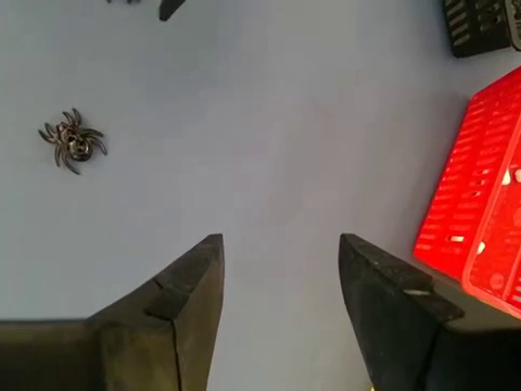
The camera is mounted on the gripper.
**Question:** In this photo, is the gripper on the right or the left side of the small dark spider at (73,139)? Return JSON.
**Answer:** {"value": "right"}

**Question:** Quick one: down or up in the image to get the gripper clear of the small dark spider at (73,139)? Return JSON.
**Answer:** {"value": "down"}

